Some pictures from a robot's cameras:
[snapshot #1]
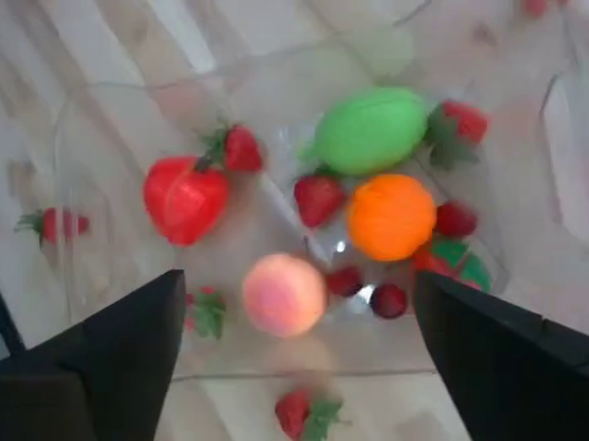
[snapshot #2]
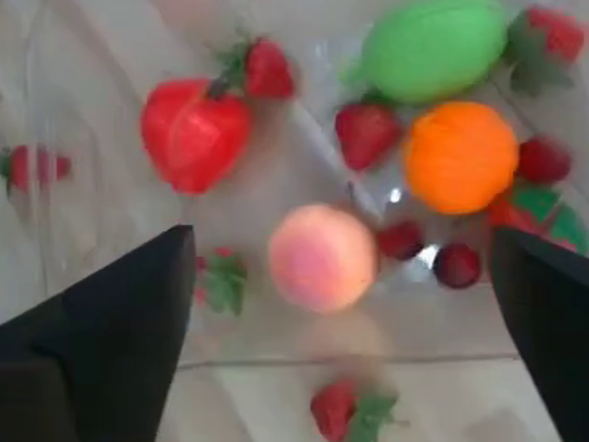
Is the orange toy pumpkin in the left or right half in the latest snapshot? Right
